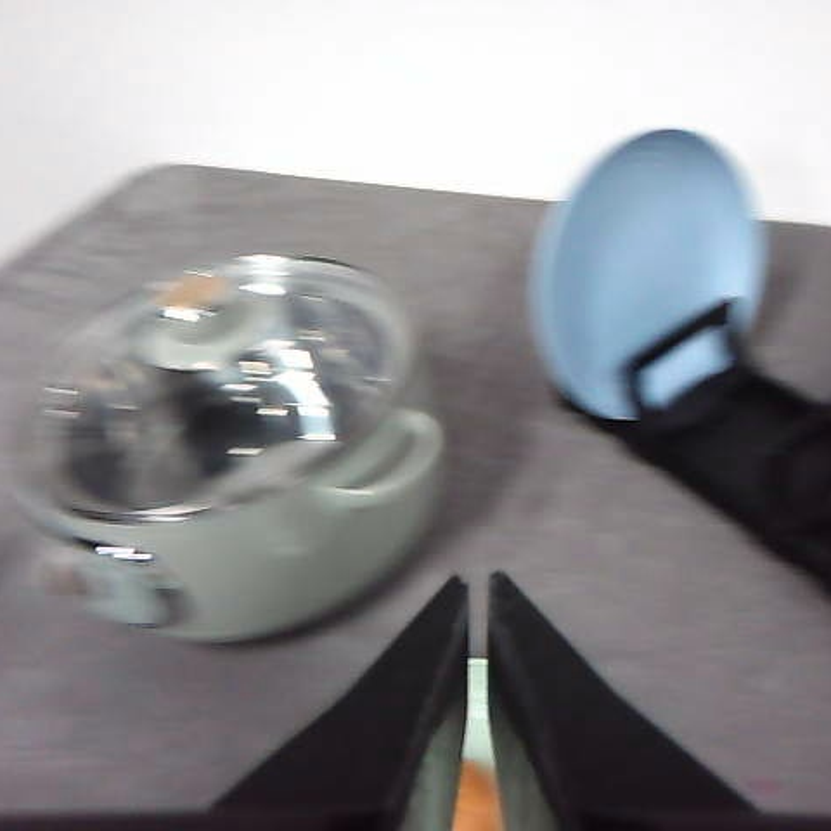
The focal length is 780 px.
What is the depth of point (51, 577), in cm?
44.0
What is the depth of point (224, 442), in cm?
57.6
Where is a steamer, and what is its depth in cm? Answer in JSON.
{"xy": [227, 450], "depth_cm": 57.9}
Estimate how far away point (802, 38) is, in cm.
64.8
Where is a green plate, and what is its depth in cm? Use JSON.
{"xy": [478, 691], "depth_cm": 11.2}
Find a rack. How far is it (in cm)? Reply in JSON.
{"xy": [824, 485], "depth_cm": 50.0}
